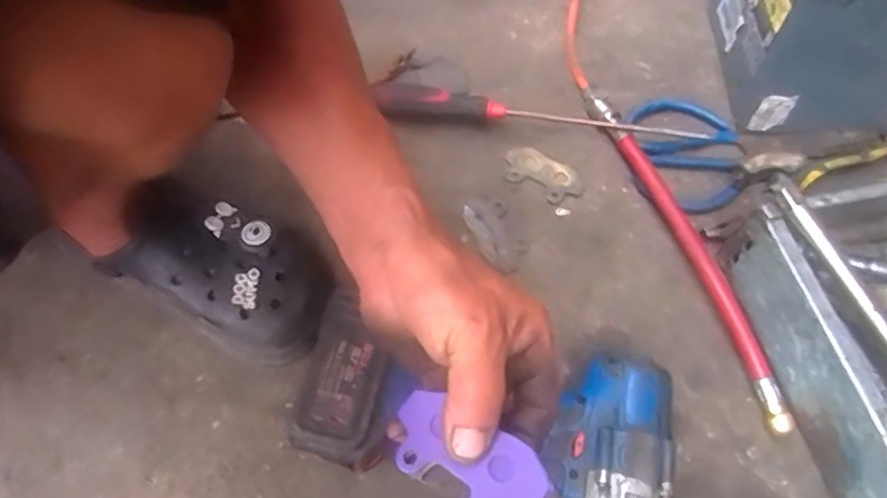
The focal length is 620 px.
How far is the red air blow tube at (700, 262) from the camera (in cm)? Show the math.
Edge pixels: (593, 94), (788, 433)
Actual span: about 32.2 cm
Span in the image = sqrt((788 - 593)^2 + (433 - 94)^2) = 391 px
Depth = focal length * actual span / span in the image = 620 * 32.2 / 391 = 51.1 cm
